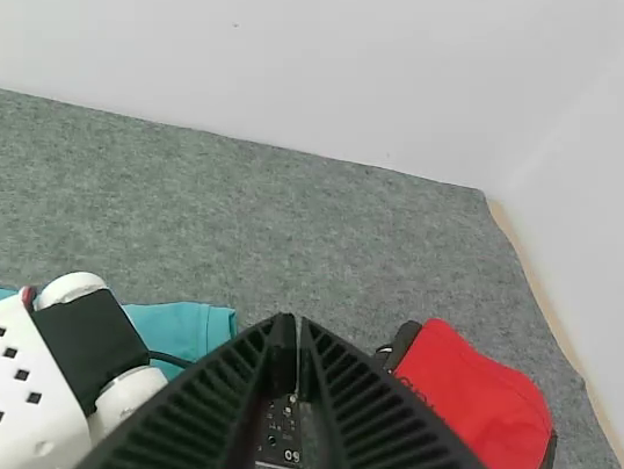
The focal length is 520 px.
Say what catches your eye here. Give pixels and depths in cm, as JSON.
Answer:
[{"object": "red shirt", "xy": [477, 406], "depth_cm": 41.8}]

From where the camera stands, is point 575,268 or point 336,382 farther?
point 575,268

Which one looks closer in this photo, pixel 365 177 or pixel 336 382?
pixel 336 382

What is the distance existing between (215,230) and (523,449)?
0.328 metres

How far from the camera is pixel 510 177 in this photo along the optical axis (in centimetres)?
72.1

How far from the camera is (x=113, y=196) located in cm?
48.9

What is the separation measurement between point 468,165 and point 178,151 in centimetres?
38.3

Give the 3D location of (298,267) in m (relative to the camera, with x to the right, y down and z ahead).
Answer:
(-0.013, 0.033, 0.516)

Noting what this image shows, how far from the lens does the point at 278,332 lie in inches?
4.92

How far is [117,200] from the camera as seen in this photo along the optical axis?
19.25 inches

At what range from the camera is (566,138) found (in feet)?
2.121

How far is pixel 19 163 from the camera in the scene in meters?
0.476

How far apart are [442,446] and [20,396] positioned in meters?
0.129

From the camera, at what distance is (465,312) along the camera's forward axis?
56.2 cm

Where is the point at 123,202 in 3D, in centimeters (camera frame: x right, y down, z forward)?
(-17.3, -2.9, 49.0)

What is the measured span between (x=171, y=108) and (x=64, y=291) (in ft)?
1.426

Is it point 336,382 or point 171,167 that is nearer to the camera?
point 336,382

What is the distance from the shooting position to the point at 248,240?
0.515 m
